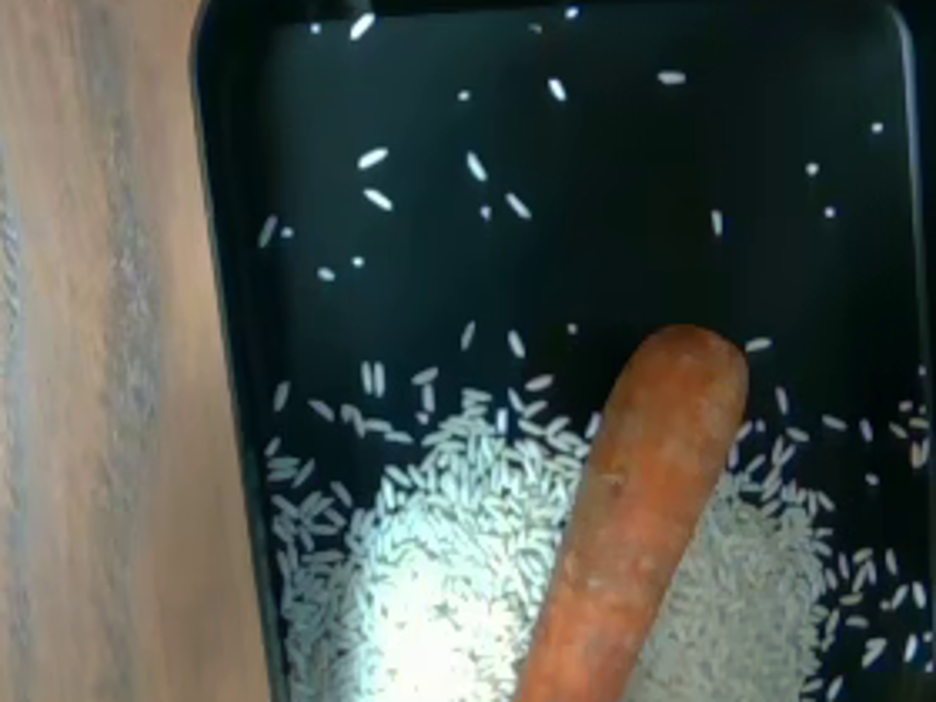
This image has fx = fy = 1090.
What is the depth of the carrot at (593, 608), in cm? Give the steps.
Actual span ≈ 2.1 cm
Edges: (550, 592), (648, 629)
Apparent span = √((648 - 550)² + (629 - 592)²) = 105 px
Depth = focal length × actual span / apparent span = 1090 × 2.1 / 105 = 21.8 cm
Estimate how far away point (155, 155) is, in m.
0.221
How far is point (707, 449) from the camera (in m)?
0.223
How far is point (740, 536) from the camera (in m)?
0.259
